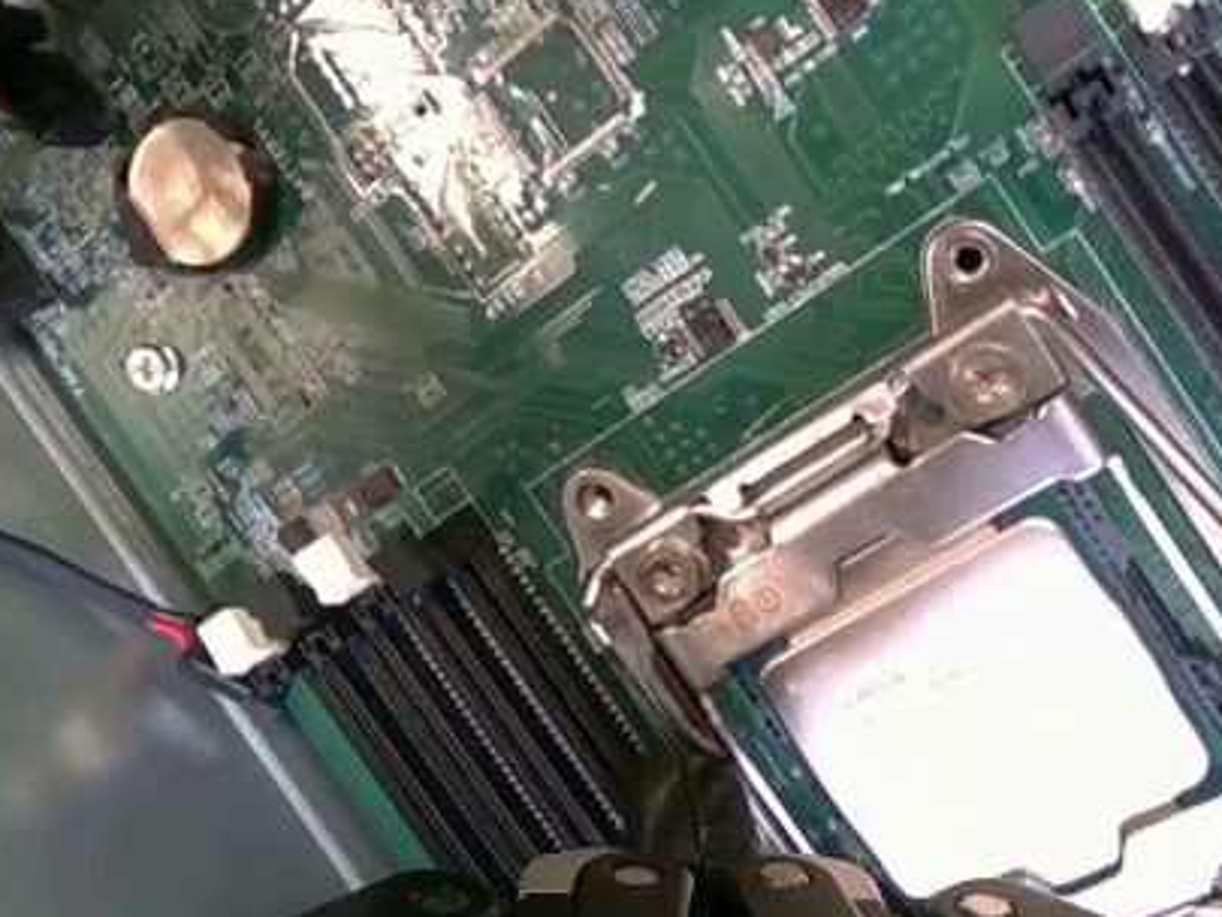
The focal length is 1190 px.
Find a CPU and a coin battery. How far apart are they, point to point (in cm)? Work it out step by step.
CPU: pixel (1000, 677), depth ≈ 14.5 cm
Coin battery: pixel (194, 191), depth ≈ 16.4 cm
Offset in the image plane ≈ 12.3 cm
Depth offset = 16.4 − 14.5 = 1.9 cm
Distance = √(offset in the image plane² + depth offset²) = √(12.3² + 1.9²) = 12.4 cm
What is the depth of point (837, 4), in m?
0.138
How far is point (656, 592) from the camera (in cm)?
15.6
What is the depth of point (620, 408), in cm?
15.9
